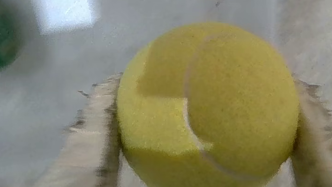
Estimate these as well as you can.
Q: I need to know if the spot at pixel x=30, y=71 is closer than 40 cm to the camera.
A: Yes
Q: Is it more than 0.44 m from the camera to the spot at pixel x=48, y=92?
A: No
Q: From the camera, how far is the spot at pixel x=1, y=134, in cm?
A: Maybe 27.2 cm.
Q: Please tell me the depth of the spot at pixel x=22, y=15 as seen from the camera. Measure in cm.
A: 24.6 cm from the camera.
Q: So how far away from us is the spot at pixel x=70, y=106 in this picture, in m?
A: About 0.274 m.
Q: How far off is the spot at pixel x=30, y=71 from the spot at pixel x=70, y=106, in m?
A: Close to 0.045 m.
